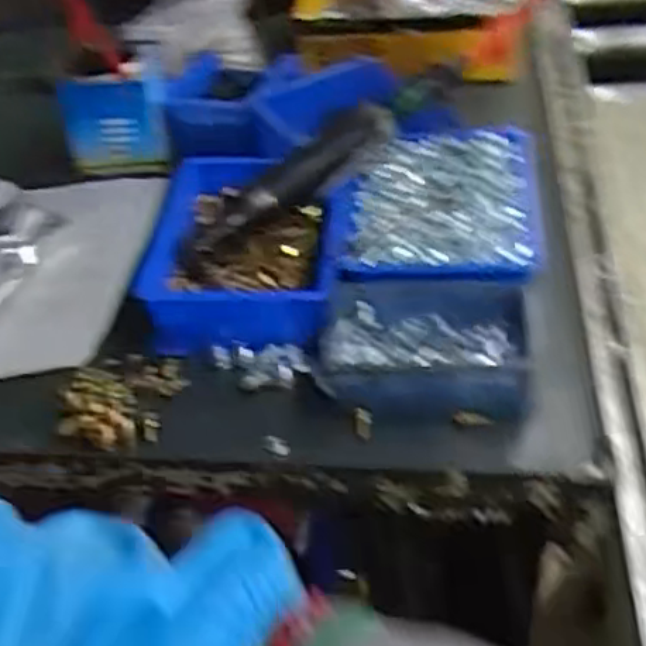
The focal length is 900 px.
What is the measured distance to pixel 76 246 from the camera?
0.827 meters

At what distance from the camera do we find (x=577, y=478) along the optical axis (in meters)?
0.579

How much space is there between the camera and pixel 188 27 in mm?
1083

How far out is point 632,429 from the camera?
634 mm

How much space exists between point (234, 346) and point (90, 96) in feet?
1.138

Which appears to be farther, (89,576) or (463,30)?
(463,30)

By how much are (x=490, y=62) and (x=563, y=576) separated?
59.3cm

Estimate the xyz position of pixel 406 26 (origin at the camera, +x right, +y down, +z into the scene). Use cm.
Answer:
(9.2, -32.7, 100.7)

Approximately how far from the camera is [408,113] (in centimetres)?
78.5

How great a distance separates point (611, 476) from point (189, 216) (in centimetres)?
42.2

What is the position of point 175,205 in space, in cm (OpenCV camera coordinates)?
(-13.4, -10.7, 81.3)

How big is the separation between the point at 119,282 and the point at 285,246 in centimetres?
16.0

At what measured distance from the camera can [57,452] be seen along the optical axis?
0.628 metres

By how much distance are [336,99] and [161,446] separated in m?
0.396

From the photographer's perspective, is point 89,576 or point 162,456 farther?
point 162,456

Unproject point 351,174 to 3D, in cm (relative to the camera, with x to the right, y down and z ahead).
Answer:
(2.4, -12.5, 76.3)

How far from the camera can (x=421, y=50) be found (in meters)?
0.990

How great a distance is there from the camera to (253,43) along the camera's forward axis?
3.556 feet

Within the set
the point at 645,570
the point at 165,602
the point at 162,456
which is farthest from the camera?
the point at 162,456

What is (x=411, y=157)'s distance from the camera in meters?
0.781

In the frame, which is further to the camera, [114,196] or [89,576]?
[114,196]

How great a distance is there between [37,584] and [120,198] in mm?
580

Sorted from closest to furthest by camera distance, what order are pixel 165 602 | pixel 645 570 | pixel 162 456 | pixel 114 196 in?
1. pixel 165 602
2. pixel 645 570
3. pixel 162 456
4. pixel 114 196
